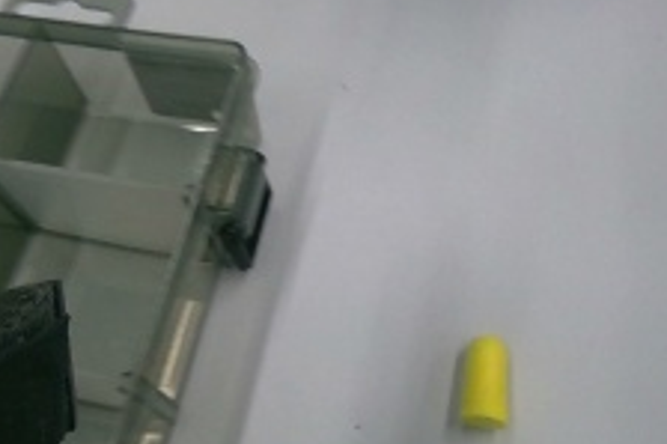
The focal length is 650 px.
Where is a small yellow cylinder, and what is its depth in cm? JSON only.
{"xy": [480, 385], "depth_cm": 17.1}
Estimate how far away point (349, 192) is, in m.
0.209
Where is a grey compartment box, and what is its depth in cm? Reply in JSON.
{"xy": [1, 204], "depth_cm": 18.7}
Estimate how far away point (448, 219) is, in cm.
20.3
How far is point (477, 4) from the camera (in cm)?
23.8
